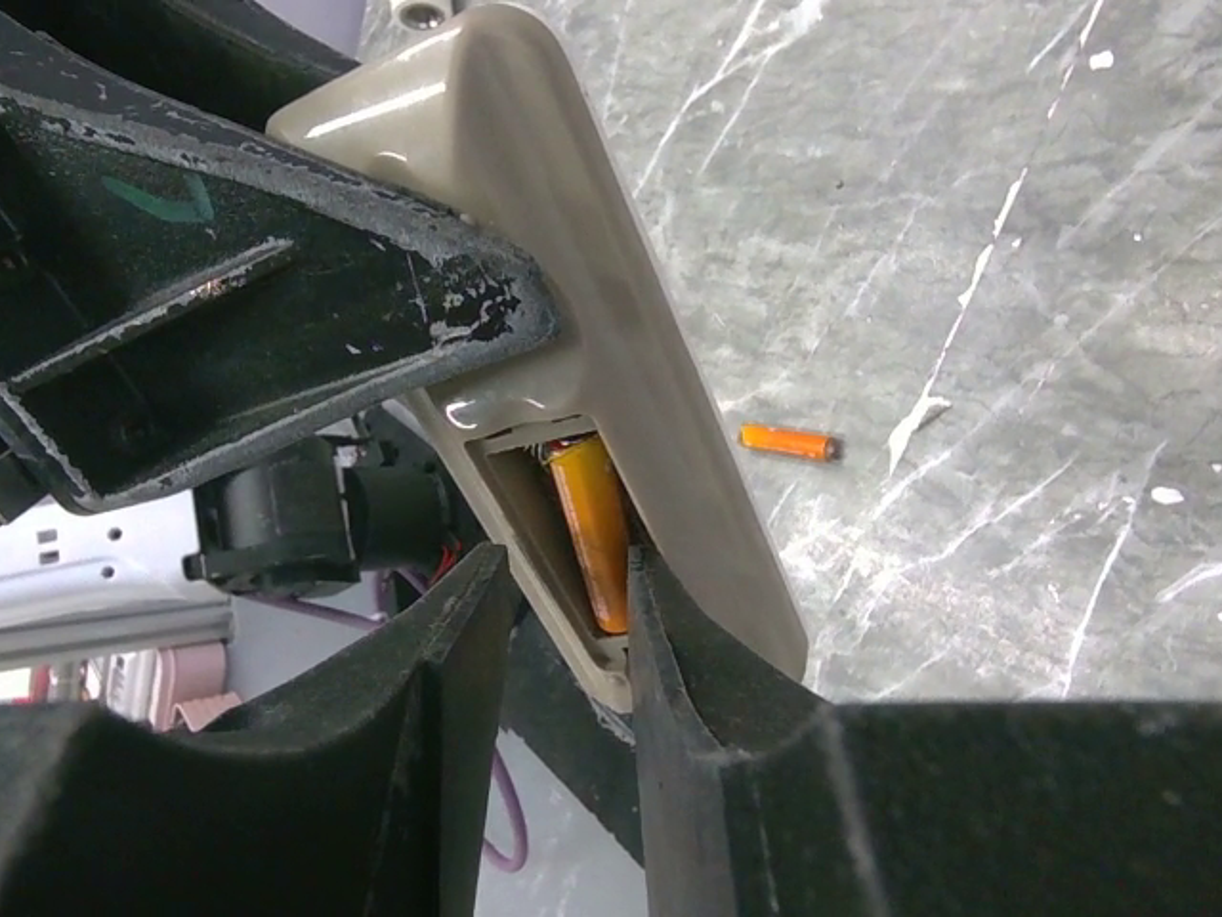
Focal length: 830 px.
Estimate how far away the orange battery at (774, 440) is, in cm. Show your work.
Physical size ≈ 4.4 cm
Edge pixels: (739, 434), (840, 451)
Size in pixels = √((840 - 739)² + (451 - 434)²) = 102 px
Depth = focal length · physical size / size in pixels = 830 · 4.4 / 102 = 35.8 cm
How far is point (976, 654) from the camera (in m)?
0.295
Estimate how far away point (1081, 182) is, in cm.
27.2
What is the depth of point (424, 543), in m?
0.487
